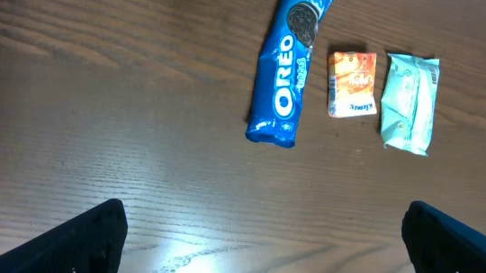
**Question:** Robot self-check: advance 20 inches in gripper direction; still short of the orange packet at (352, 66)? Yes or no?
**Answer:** no

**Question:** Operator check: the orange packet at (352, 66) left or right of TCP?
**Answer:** right

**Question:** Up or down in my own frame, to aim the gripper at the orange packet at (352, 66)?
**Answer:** down

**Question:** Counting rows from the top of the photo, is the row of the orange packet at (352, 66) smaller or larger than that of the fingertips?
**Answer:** smaller

